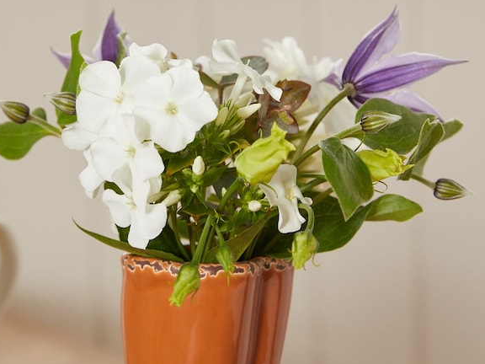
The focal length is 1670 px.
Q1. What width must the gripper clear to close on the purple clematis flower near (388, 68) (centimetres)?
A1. It measures about 4.4 cm.

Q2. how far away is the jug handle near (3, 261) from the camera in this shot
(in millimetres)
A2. Looks like 879 mm.

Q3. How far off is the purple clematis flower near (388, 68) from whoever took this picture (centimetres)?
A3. The depth is 64.0 cm.

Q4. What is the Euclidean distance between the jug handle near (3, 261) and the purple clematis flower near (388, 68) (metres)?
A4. roughly 0.303 m

